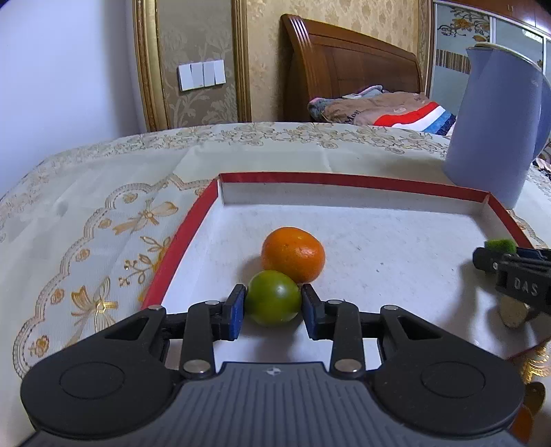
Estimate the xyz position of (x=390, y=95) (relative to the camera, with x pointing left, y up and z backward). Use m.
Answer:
(-0.686, 0.786, -1.257)

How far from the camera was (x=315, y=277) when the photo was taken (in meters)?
0.173

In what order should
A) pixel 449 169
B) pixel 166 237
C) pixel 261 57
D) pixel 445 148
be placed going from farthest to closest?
pixel 261 57 > pixel 445 148 > pixel 449 169 > pixel 166 237

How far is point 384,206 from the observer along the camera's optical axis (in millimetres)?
249

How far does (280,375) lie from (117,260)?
0.625ft

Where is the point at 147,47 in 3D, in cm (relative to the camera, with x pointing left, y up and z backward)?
(37.0, 53.2, -55.0)

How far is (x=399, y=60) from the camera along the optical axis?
5.046 feet

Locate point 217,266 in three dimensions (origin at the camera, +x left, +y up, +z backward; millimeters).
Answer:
(43, -29, -197)

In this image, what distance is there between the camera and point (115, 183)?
1.042 ft

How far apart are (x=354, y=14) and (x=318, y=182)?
5.279 ft

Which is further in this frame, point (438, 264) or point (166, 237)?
point (166, 237)

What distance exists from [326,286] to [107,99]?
853mm

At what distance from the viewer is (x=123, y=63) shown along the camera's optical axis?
59.5 centimetres

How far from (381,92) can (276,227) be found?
1.505 meters

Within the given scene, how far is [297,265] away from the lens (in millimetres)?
163

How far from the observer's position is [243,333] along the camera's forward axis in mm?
152

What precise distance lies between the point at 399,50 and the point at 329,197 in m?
2.140

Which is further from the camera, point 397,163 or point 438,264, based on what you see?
point 397,163

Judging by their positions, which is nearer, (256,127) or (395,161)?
(395,161)

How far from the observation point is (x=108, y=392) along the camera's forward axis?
43 millimetres

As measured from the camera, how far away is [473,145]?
269mm

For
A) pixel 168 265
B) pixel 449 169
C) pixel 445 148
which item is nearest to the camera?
pixel 168 265

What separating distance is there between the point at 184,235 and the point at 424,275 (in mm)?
192
